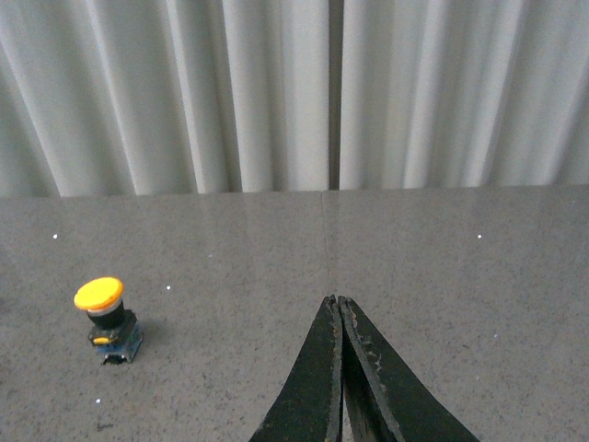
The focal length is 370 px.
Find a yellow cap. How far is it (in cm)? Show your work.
Location: (98, 294)
Endpoints: (76, 293), (121, 293)
Apparent span = 121 - 76 = 45 px
Physical span ≈ 3.8 cm
Distance from the camera = focal length · physical span / apparent span = 370 · 3.8 / 45 = 31.2 cm
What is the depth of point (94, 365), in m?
0.34
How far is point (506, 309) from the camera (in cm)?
38.6
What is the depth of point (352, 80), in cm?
57.3
